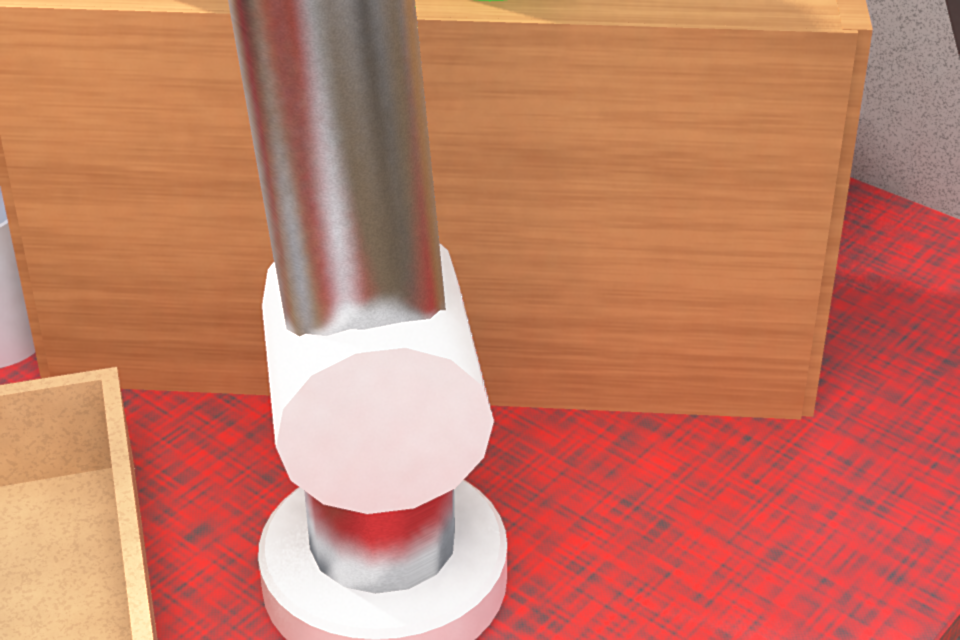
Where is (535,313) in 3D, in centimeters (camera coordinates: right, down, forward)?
(3.5, -0.4, 106.8)

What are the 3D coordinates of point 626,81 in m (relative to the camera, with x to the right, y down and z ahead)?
(0.084, -0.137, 0.961)

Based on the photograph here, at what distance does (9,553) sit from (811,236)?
1.710ft

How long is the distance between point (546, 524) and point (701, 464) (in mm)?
115

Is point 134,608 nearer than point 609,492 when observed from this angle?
Yes

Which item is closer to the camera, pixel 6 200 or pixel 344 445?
pixel 344 445

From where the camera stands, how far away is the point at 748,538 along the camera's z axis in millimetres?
1017

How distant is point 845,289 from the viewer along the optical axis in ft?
4.000

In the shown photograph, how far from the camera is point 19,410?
3.349ft

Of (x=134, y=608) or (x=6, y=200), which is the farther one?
(x=6, y=200)

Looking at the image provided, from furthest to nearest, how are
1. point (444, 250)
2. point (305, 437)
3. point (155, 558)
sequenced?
1. point (155, 558)
2. point (444, 250)
3. point (305, 437)

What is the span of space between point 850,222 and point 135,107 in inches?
22.58

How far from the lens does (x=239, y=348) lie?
110.4 cm

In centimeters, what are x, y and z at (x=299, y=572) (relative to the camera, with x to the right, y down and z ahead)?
(-10.2, 14.3, 94.8)

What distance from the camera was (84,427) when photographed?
104.1cm

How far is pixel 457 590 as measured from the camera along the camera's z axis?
3.071 feet

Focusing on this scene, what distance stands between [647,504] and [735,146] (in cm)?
22.9

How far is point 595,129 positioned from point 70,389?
1.167ft

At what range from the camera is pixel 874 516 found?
1032 mm

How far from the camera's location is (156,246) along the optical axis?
1.058m

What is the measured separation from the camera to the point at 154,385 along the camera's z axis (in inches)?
44.44

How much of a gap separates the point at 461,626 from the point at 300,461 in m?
0.156

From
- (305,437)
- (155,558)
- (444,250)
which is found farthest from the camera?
(155,558)
